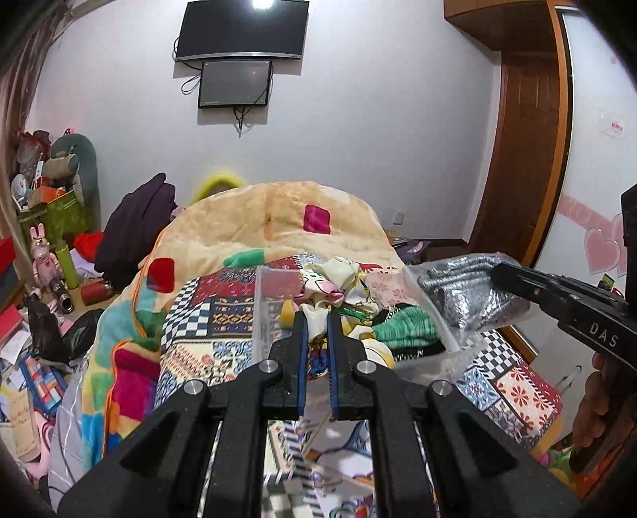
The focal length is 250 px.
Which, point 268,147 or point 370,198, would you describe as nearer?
point 268,147

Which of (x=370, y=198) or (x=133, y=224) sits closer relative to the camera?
(x=133, y=224)

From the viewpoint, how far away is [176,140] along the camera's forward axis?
1.152m

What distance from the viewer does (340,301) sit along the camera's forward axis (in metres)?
0.131

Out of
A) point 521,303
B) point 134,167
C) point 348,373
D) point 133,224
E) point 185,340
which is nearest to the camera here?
point 348,373

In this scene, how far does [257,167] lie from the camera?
1.387 m

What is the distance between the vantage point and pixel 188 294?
1.346ft

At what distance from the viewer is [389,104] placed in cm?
136.3

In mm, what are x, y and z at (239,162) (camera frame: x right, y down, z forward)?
(-479, -571, 1341)

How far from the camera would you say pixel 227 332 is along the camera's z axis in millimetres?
290

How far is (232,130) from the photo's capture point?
1229mm

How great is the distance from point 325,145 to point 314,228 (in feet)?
3.080

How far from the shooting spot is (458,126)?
1551 millimetres

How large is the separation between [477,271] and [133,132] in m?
1.699

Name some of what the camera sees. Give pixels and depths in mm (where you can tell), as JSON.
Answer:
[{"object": "clear plastic bag", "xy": [464, 295]}, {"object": "printed cloth", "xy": [339, 287], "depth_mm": 138}, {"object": "bed", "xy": [513, 391]}, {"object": "television", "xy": [243, 29]}, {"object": "yellow blanket", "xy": [270, 222], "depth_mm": 677}]

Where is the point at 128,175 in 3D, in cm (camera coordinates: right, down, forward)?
(-120.4, -51.5, 113.8)

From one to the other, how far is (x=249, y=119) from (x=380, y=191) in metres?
1.015

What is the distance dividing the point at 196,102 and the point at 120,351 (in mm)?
1349
